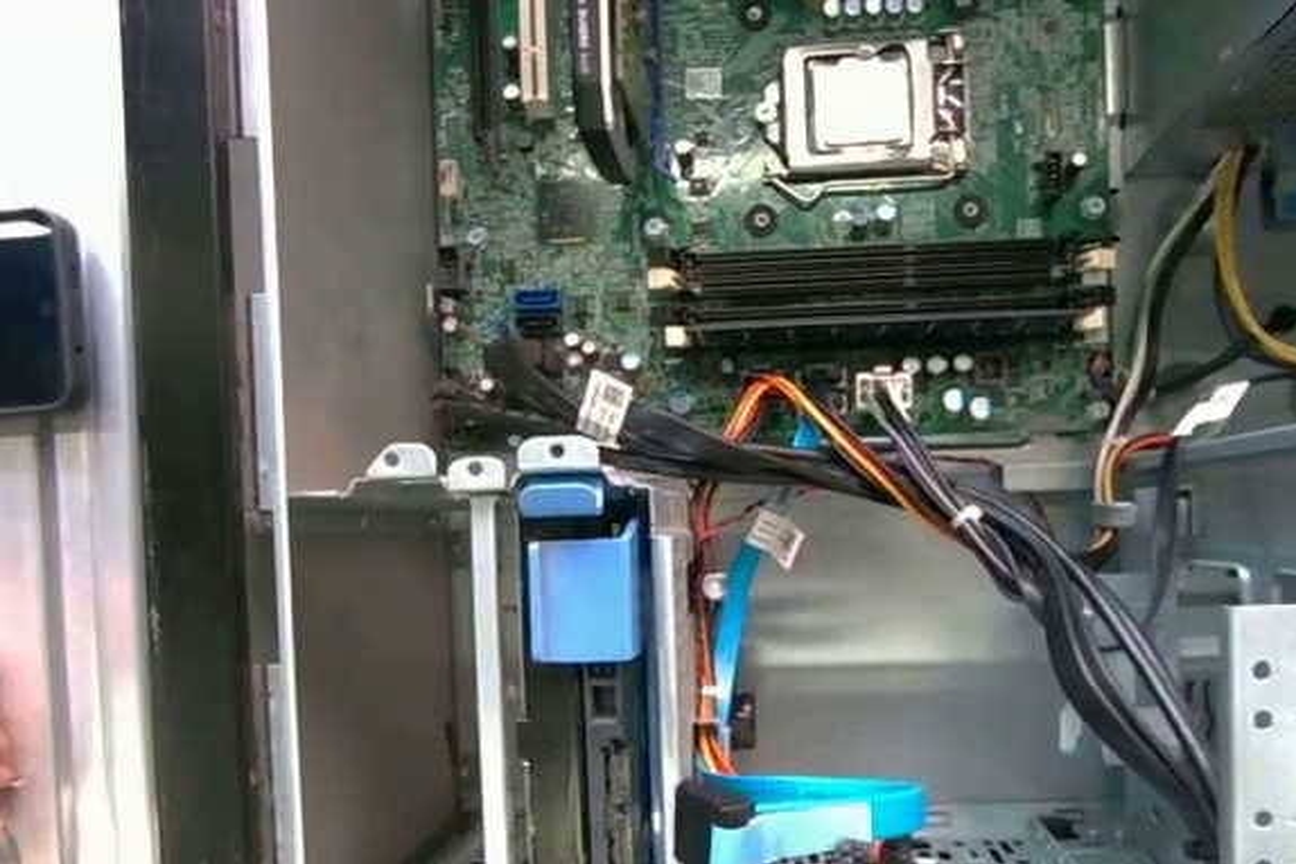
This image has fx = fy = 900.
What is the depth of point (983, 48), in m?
0.32
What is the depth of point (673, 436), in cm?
26.1
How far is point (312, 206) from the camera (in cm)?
24.0
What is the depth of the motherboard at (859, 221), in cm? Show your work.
True span ≈ 24.4 cm
Edges: (439, 221), (1109, 221)
Apparent span = 1109 − 439 = 670 px
Distance from the camera = focal length × true span / apparent span = 900 × 24.4 / 670 = 32.8 cm
